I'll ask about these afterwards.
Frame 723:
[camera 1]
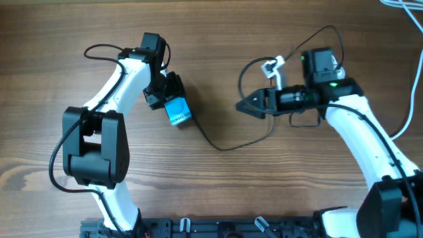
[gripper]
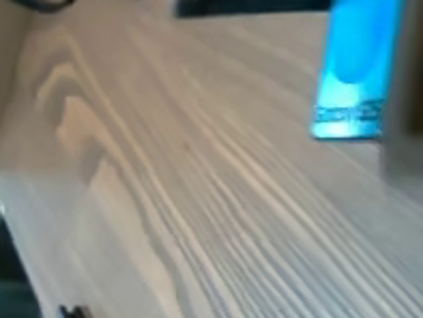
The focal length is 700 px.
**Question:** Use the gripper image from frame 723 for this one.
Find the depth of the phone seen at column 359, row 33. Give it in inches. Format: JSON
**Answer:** {"answer_in": 11.8}

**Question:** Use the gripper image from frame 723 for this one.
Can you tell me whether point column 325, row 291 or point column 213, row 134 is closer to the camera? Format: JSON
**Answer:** {"answer": "point column 325, row 291"}

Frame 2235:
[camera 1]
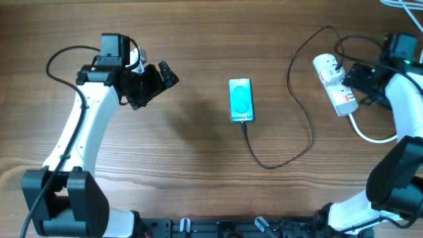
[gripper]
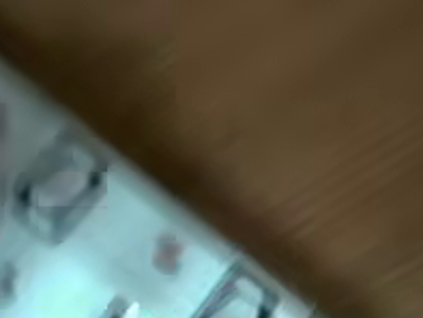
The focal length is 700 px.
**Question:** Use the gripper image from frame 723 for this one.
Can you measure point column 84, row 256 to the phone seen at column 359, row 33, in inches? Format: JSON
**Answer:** {"answer_in": 16.0}

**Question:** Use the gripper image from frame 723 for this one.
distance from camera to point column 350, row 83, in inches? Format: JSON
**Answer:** {"answer_in": 11.8}

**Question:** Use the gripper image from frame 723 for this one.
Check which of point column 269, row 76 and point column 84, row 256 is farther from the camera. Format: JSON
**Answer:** {"answer": "point column 84, row 256"}

